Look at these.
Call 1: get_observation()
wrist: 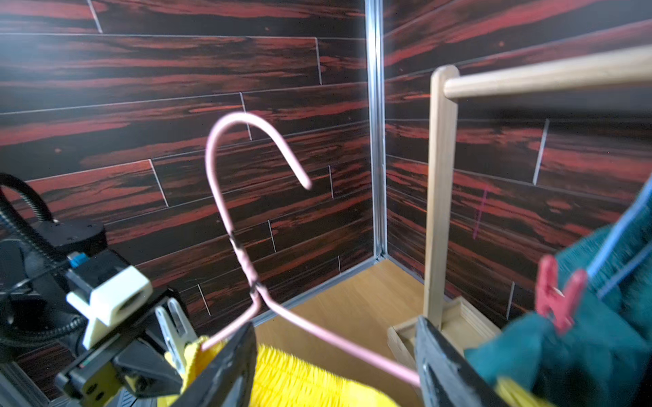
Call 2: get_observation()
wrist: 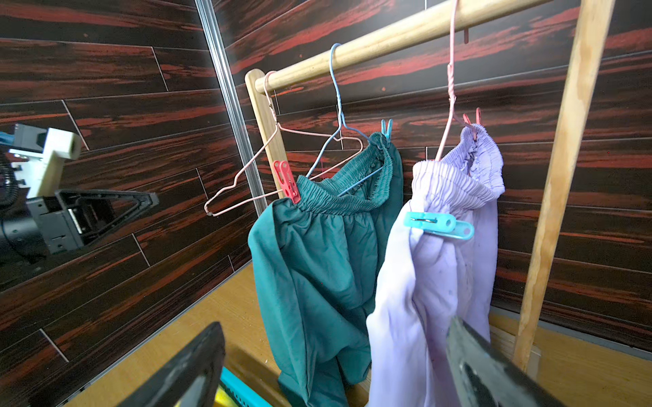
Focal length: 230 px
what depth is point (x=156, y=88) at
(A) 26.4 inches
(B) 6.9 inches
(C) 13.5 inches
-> (A)
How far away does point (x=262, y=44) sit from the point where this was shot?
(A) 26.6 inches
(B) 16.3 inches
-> (A)
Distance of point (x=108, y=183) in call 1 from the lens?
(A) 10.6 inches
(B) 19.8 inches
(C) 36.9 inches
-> (B)
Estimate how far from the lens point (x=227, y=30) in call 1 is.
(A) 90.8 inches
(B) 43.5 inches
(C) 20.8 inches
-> (C)
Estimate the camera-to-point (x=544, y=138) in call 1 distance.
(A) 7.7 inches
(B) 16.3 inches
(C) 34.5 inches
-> (B)
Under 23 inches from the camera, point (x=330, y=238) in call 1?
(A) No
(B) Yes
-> (A)
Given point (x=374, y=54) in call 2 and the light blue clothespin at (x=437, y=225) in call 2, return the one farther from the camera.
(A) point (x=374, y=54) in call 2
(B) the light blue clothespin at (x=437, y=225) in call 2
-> (A)
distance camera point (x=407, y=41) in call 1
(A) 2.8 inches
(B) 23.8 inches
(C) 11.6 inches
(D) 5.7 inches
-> (B)
